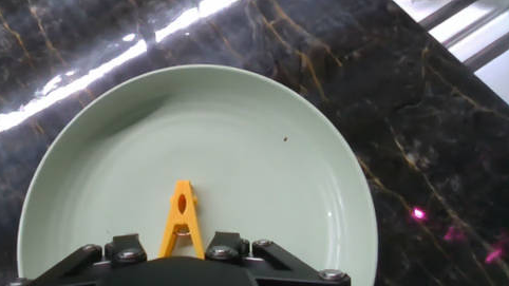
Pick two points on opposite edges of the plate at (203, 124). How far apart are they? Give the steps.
Physical span ≈ 19.0 cm
Opposite edges: (39, 166), (367, 189)
Apparent span = √((367 - 39)² + (189 - 166)²) = 329 px
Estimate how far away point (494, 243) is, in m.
0.263
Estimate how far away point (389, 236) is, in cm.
27.3
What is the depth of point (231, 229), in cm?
28.4
